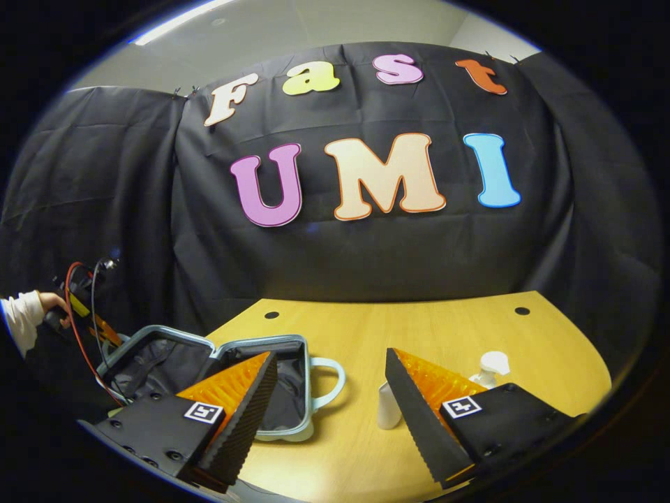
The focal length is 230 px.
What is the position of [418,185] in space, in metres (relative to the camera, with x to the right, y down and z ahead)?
(0.275, -0.248, 0.679)

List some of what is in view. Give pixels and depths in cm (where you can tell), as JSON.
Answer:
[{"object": "strip light", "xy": [181, 19]}, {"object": "pale wooden desk", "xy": [427, 328], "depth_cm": 57.8}]

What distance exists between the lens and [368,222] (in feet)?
2.440

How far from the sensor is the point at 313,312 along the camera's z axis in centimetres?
79.7

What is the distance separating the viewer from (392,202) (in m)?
0.710

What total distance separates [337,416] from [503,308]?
0.629 metres

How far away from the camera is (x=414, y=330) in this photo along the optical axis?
579mm

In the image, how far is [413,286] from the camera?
0.759 meters

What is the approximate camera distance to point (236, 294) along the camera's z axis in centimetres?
99.1

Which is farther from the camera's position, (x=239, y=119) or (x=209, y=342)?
(x=239, y=119)

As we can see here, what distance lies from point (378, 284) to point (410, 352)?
341mm

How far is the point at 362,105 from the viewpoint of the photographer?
0.663m

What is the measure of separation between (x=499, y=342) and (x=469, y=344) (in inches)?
3.51

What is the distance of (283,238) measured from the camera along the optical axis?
83.6 cm

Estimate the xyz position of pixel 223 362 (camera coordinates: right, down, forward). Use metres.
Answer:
(-0.252, 0.284, 0.406)

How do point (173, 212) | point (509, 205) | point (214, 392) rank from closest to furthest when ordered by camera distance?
point (214, 392)
point (509, 205)
point (173, 212)

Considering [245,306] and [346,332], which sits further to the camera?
[245,306]

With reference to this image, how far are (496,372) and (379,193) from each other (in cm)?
65.7
